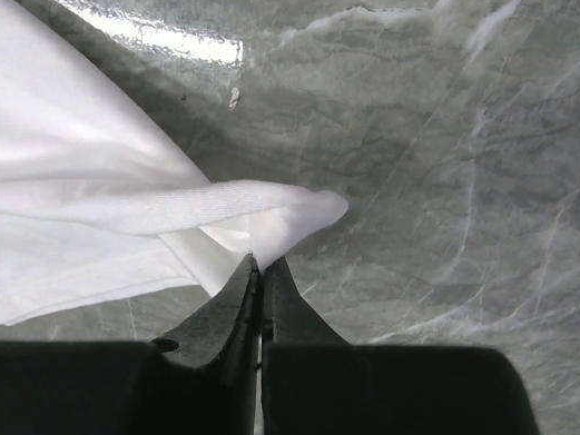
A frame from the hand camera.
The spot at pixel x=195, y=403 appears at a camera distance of 2 in.
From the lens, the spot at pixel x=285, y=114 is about 7 in away.
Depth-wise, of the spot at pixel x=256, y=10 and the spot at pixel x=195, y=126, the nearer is the spot at pixel x=256, y=10.
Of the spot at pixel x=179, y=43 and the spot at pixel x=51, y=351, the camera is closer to the spot at pixel x=51, y=351.
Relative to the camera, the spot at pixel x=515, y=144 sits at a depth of 6 in.
